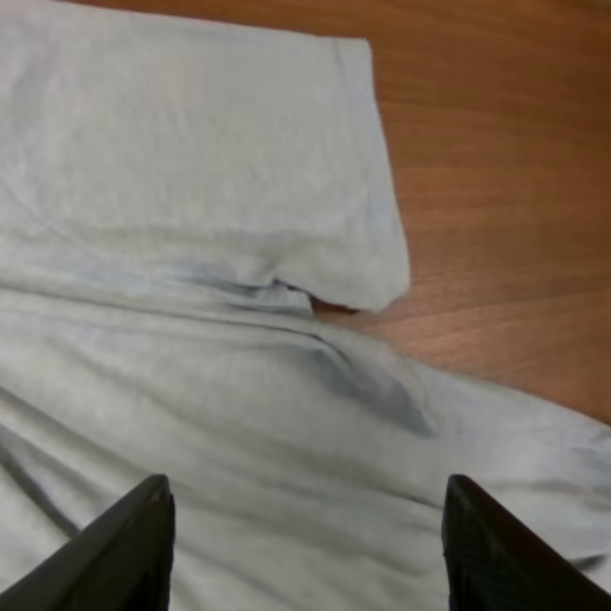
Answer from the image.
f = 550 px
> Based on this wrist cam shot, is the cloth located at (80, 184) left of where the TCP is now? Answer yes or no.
Yes
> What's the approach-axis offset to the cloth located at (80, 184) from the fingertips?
About 17.0 centimetres.
